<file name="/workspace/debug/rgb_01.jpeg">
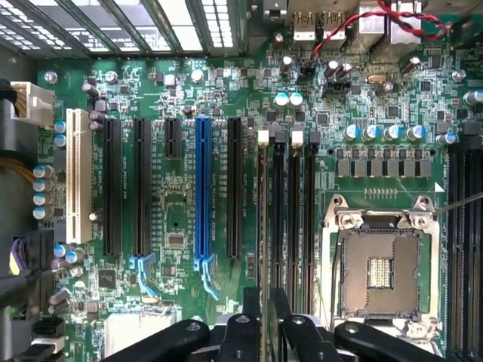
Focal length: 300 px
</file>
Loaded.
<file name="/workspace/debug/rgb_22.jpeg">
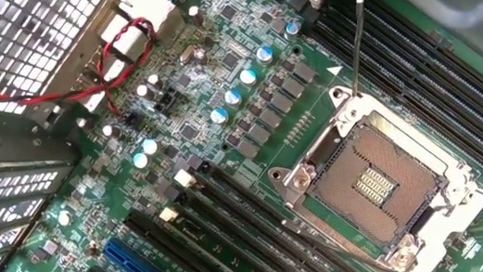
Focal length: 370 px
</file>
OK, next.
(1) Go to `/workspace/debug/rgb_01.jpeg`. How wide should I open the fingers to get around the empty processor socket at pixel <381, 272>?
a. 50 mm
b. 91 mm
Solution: a
